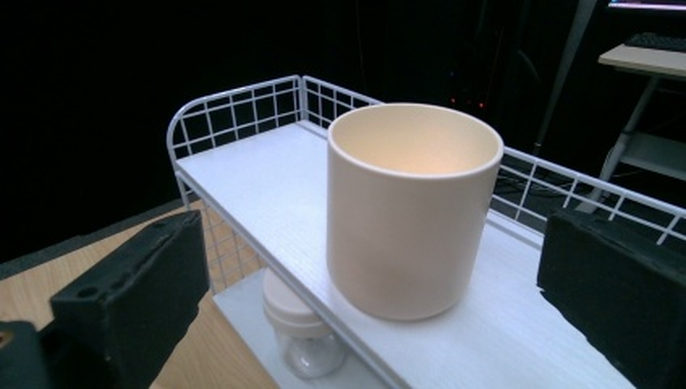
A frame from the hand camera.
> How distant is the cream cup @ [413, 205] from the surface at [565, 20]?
1980 mm
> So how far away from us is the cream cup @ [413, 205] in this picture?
It's 139 mm away.
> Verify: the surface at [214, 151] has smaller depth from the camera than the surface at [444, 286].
no
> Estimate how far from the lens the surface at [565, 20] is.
It's 1630 mm away.
